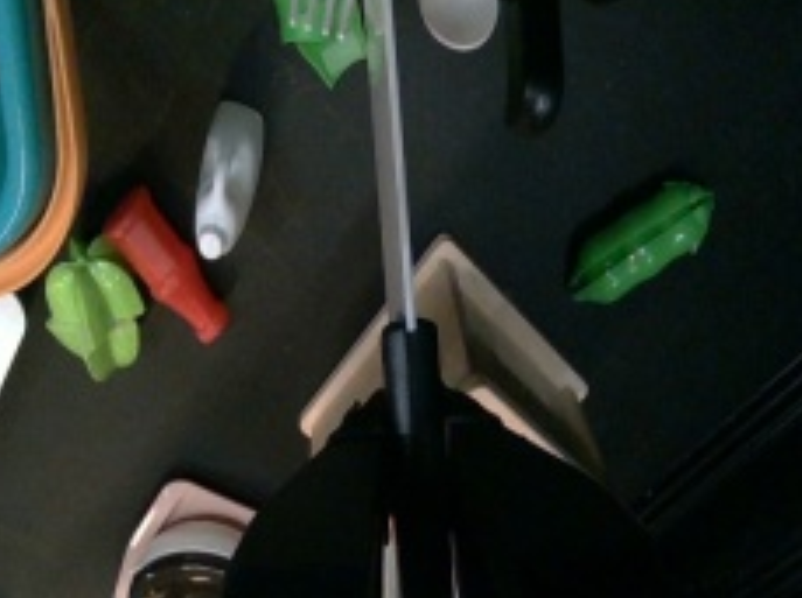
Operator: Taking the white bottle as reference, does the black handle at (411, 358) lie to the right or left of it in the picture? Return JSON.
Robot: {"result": "right"}
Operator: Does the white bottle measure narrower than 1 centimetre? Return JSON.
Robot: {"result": false}
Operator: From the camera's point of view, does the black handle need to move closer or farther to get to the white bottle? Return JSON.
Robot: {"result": "farther"}
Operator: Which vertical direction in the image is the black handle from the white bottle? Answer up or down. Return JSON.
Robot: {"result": "down"}
